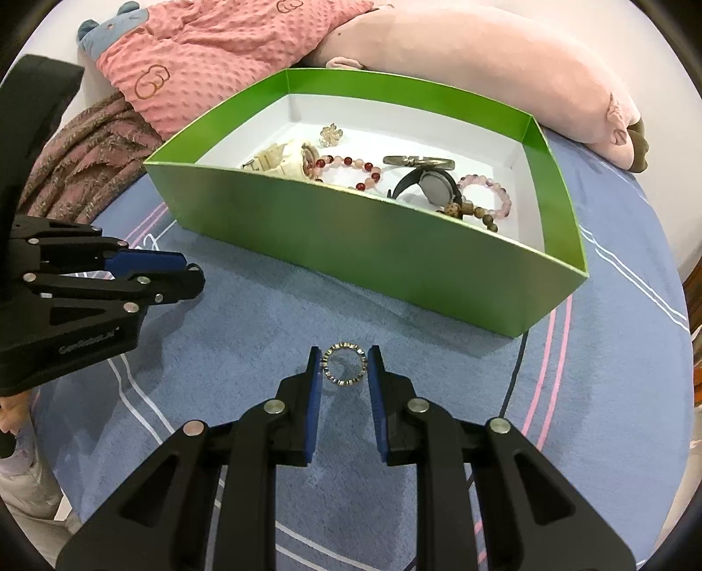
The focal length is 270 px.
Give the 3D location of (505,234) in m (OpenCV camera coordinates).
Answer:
(0.125, -0.041, 0.183)

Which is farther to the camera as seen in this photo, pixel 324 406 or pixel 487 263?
pixel 324 406

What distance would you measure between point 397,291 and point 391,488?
0.355 feet

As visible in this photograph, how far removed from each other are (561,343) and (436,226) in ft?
0.43

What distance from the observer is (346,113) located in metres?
0.26

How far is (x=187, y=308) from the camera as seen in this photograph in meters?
0.16

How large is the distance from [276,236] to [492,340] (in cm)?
14.4

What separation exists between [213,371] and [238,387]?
19 mm

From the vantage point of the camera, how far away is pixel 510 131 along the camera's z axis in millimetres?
200

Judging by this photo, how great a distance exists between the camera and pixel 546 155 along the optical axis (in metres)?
0.14

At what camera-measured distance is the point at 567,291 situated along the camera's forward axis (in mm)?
94

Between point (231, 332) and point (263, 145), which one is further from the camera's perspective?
point (263, 145)

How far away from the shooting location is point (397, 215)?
0.10 meters

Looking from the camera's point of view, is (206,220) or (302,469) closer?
(302,469)

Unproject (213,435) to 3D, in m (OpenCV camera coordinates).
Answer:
(-0.041, 0.046, 0.067)

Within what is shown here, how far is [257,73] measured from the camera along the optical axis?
334mm

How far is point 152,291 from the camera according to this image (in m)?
0.10
